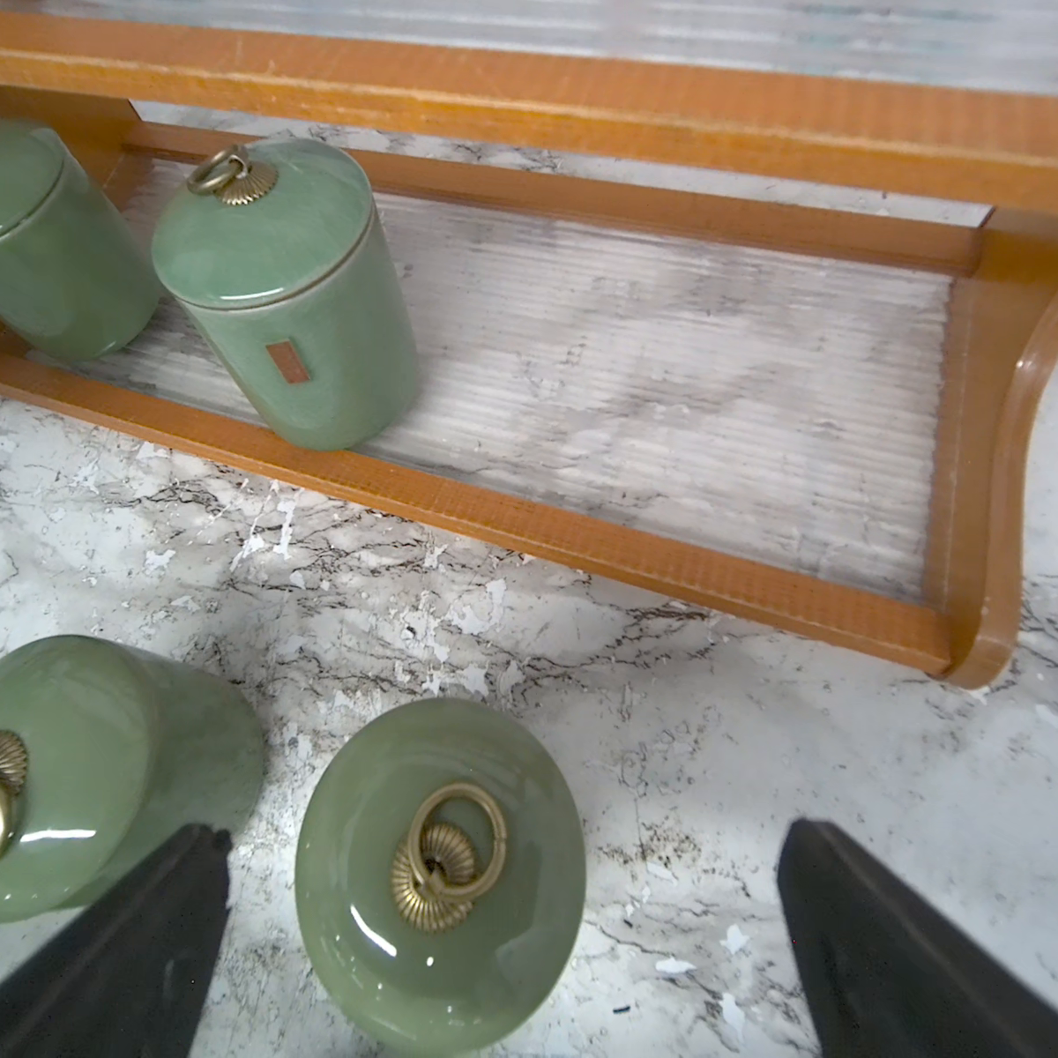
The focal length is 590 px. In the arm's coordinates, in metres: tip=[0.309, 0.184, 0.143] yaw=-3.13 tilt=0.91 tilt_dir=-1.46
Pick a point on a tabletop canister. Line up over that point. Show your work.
Tabletop canister: at (441, 914)
Spot straight below the gripper: (517, 851)
Offset right in the image ≈ -0.017 m
Offset up in the image ≈ -0.012 m
Image right, in the arm's axes = (cos(yaw), sin(yaw)) = (cos(-3.13), sin(-3.13)) = (-1.000, -0.012)
Image up, in the arm's axes = (-sin(yaw), cos(yaw)) = (0.012, -1.000)
Move = offset right × image right + offset up × image up = -0.017 × (-1.000, -0.012) + (-0.012) × (0.012, -1.000) = (0.017, 0.012) m
Goal = tip + move = (0.309, 0.184) + (0.017, 0.012) = (0.326, 0.196) m
Distance to move = √(0.017² + 0.012²) = 0.021 m
Lined up before moving (within 0.02 m)? 0.021 ≥ 0.02, so no
